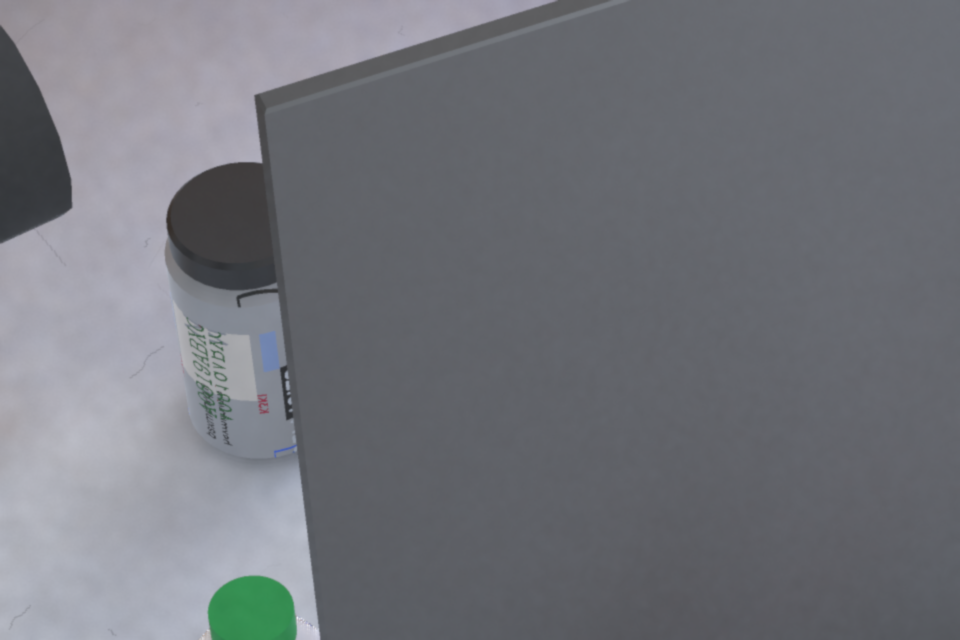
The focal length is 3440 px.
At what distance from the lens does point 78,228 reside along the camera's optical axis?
146.6 centimetres

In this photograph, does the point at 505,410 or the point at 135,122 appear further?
the point at 135,122

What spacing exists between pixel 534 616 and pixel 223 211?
282mm

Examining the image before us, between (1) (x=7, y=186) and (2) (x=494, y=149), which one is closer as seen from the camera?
(2) (x=494, y=149)

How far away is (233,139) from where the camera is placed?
149.8cm

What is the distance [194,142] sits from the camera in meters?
1.498

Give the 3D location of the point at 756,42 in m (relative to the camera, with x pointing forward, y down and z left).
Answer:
(0.940, -0.076, -0.075)

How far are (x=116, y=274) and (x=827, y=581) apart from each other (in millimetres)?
420

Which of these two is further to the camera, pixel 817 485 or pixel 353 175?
pixel 817 485

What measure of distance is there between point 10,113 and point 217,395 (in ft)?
0.894

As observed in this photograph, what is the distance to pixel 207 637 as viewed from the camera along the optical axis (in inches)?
47.47

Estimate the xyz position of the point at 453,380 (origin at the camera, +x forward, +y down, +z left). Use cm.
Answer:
(99.1, 1.7, 0.8)

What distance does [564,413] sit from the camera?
1.022 meters

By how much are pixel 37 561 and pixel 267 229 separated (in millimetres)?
165

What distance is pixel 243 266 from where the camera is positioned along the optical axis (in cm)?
129.1

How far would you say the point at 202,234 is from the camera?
1301 mm

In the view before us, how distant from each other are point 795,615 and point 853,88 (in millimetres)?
242

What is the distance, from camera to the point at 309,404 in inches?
38.33

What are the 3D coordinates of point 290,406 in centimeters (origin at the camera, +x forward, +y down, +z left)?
(135.1, 3.4, 7.4)

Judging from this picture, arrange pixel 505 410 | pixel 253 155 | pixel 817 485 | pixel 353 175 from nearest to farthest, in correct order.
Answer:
pixel 353 175
pixel 505 410
pixel 817 485
pixel 253 155

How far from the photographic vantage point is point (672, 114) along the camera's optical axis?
3.109ft

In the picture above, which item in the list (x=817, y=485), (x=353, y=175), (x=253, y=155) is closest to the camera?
(x=353, y=175)

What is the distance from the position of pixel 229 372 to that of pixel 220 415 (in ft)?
0.096
